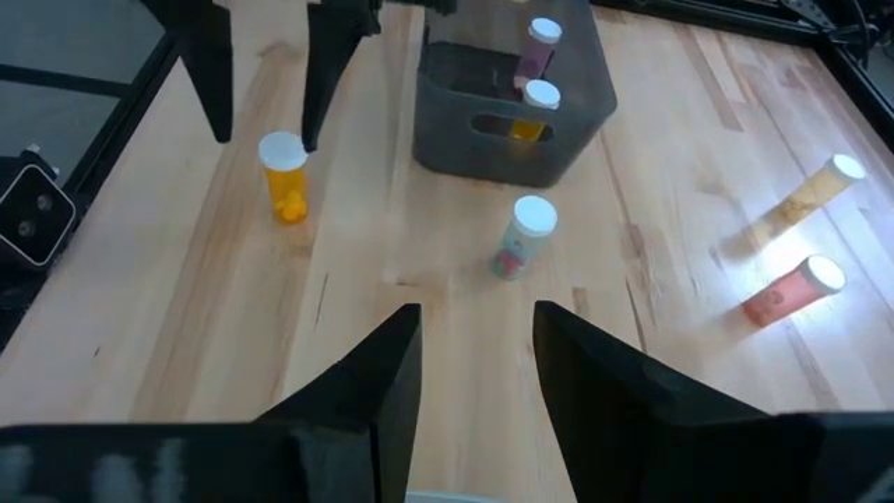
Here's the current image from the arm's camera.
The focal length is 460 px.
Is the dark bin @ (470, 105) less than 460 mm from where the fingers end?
Yes
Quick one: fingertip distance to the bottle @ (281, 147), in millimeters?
197 mm
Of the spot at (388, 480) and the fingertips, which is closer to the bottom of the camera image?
The spot at (388, 480)
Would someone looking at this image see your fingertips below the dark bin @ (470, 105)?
Yes
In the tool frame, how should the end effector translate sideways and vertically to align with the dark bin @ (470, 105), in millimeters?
5 mm to the right, 39 mm up
